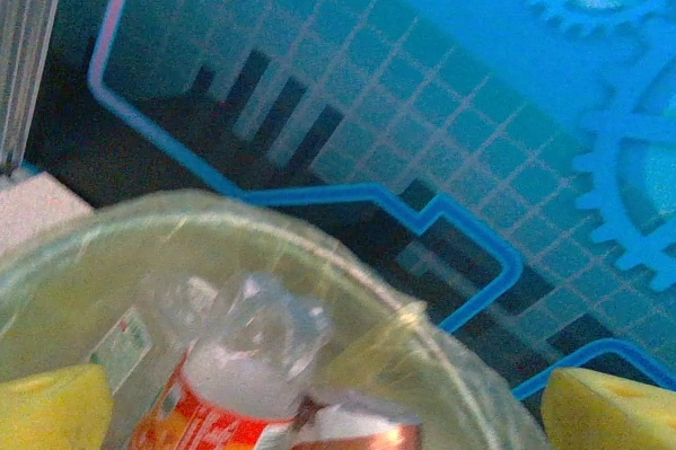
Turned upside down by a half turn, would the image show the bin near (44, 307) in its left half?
no

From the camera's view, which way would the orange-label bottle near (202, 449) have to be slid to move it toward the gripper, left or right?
right

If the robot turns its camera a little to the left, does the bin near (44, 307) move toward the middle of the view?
yes

